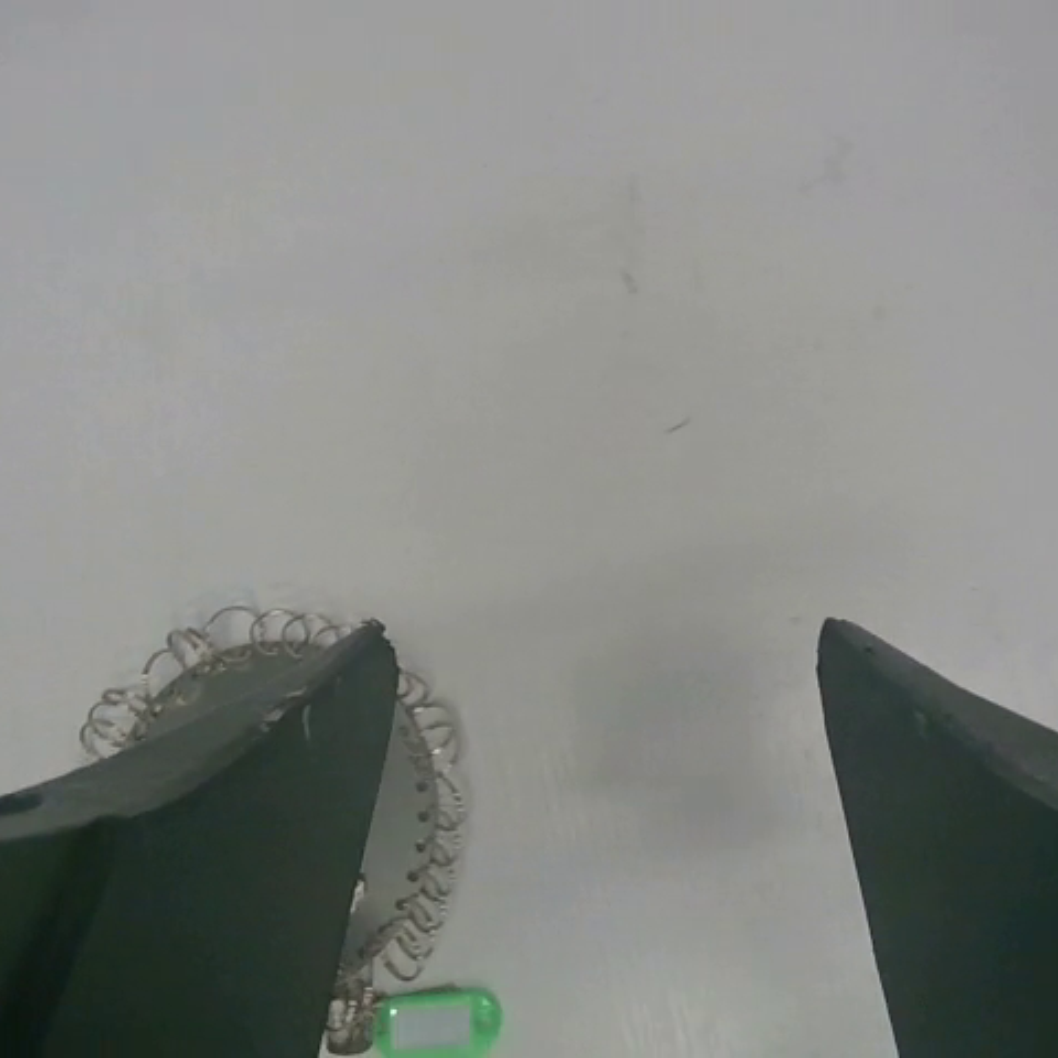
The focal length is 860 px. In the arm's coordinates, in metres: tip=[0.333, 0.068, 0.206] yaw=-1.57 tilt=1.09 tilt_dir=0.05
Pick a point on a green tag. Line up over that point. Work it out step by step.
Green tag: at (457, 1023)
Where the gripper would land: (660, 683)
Error right in the picture ≈ -0.078 m
Error up in the picture ≈ -0.127 m
Picture right, in the arm's axes = (cos(yaw), sin(yaw)) = (cos(-1.57), sin(-1.57)) = (0.001, -1.000)
Picture up, in the arm's axes = (-sin(yaw), cos(yaw)) = (1.000, 0.001)
Move = error right · picture right + error up · picture up = -0.078 · (0.001, -1.000) + (-0.127) · (1.000, 0.001) = (-0.127, 0.078) m
Goal = tip + move = (0.333, 0.068) + (-0.127, 0.078) = (0.206, 0.146) m
Length of the move = √((-0.127)² + 0.078²) = 0.149 m
Lined up before the move (within 0.02 m)? 0.149 ≥ 0.02, so no
